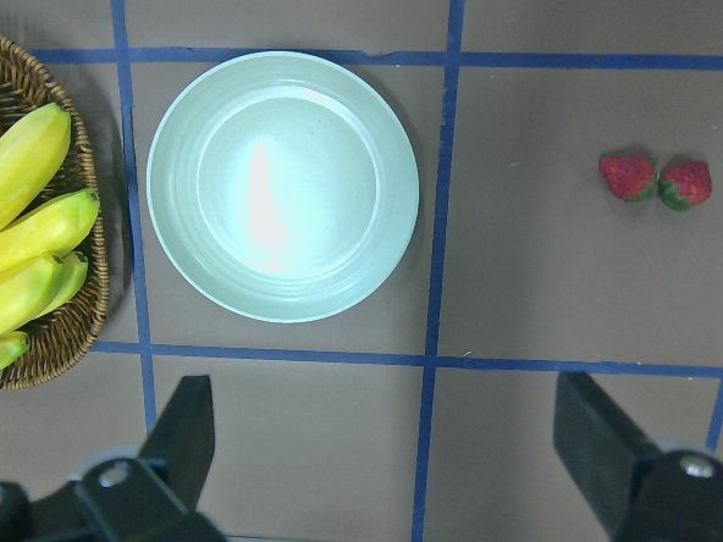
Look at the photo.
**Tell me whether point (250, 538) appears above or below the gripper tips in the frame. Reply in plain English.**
In the frame, point (250, 538) is below the gripper tips.

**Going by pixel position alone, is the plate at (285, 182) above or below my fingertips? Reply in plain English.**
The plate at (285, 182) appears above the fingertips in the photo.

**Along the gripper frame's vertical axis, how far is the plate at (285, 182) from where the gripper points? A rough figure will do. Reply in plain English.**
Shift 30 mm up.

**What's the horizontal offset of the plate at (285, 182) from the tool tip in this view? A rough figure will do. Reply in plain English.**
Just about 60 mm left.

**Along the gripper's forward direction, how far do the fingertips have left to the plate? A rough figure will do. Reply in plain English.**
280 mm in the pointing direction.

